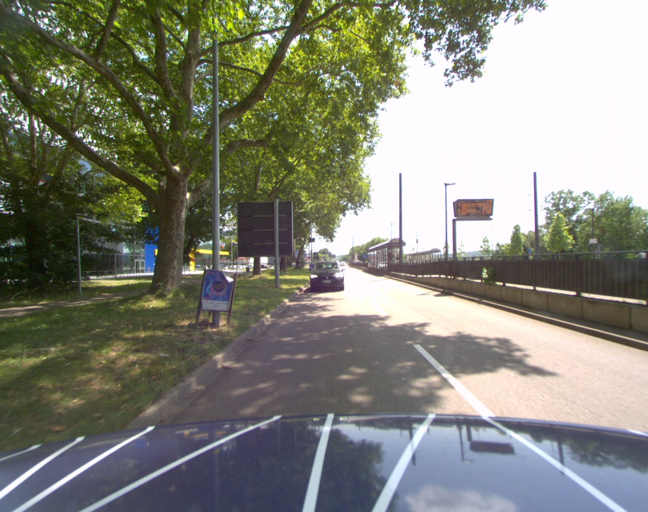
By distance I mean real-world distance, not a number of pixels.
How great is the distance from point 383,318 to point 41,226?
800 inches

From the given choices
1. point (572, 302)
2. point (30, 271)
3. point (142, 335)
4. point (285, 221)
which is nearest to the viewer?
point (142, 335)

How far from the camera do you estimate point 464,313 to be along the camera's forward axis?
8.76m

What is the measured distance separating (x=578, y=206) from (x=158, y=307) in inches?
2923

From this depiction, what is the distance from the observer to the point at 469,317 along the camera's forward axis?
26.9ft

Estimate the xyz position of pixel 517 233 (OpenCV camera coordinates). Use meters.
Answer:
(37.48, -4.29, 56.93)

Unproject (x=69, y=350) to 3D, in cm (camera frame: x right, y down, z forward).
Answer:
(-421, 157, 503)

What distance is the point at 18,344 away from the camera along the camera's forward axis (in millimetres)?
5631

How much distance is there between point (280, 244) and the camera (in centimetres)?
1719

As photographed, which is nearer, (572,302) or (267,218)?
(572,302)

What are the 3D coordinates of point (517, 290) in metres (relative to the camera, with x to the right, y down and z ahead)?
(5.84, 1.03, 8.81)

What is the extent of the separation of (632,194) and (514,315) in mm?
73375

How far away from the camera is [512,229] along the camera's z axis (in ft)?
190

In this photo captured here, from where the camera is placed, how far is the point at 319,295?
14651 mm

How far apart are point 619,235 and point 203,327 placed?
7831cm

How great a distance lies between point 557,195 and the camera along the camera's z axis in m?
64.0

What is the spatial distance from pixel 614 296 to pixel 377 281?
17098mm

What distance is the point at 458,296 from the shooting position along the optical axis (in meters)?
11.5

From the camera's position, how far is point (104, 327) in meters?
6.92

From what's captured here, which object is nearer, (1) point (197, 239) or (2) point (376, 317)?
(2) point (376, 317)

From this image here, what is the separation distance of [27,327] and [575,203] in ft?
258

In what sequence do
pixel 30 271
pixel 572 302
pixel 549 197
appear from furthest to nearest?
1. pixel 549 197
2. pixel 30 271
3. pixel 572 302

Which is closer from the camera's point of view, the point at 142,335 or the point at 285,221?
the point at 142,335
